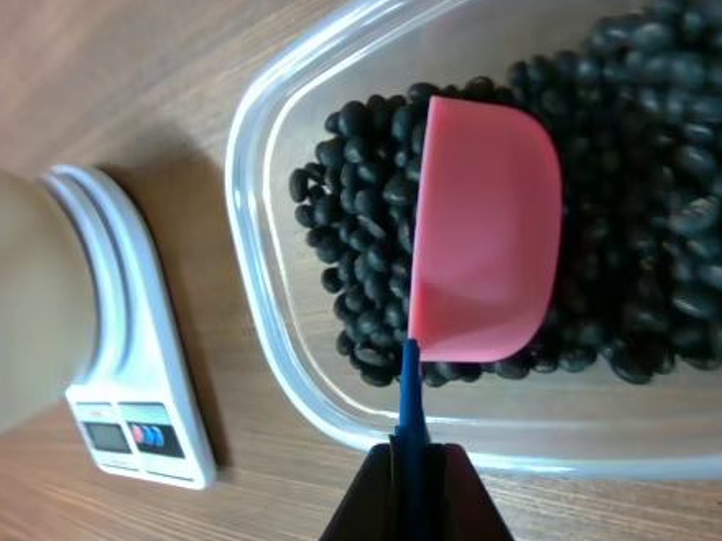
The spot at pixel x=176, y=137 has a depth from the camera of 317 mm.
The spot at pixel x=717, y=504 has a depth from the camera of 160 mm.
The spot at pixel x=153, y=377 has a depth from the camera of 340 mm.
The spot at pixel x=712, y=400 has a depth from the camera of 156 mm.
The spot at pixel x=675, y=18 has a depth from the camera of 111 mm.
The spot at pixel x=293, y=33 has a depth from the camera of 244 mm.
